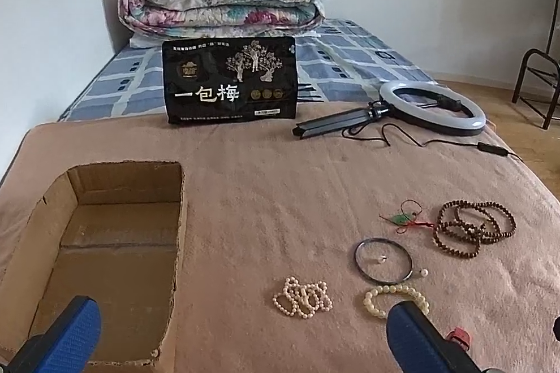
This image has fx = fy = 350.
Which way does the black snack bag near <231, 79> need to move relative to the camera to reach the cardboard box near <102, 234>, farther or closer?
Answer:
closer
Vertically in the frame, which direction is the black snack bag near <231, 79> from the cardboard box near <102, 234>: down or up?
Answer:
up
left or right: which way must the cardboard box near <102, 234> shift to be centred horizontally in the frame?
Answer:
right
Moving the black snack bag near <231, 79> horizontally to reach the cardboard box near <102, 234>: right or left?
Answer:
left
